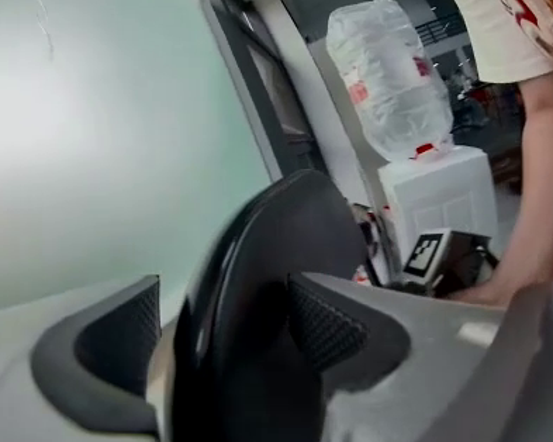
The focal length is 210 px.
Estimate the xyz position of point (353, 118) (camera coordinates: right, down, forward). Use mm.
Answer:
(646, -776, 1565)

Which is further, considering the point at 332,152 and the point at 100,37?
the point at 332,152

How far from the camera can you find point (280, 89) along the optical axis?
60.05 inches

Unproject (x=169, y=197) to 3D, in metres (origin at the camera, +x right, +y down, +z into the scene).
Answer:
(-0.238, -0.046, 0.434)

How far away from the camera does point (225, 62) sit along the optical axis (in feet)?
2.596

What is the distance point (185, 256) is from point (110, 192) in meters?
0.217

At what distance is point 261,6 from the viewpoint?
4.316 ft

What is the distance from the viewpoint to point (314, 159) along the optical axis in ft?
5.700

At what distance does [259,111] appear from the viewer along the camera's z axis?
2.833 ft

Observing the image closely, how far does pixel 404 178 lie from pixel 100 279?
27.64 inches

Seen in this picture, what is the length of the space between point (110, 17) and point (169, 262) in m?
0.659

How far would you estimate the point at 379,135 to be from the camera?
0.562 meters

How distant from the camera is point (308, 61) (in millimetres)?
1457

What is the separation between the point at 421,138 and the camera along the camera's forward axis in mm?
490

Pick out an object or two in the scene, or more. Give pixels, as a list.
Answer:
- backrest [258, 372]

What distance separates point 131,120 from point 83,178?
0.586 feet

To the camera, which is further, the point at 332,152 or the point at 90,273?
the point at 332,152

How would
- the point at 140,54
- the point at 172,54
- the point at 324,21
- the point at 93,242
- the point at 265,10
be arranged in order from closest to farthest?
the point at 93,242 → the point at 140,54 → the point at 172,54 → the point at 265,10 → the point at 324,21
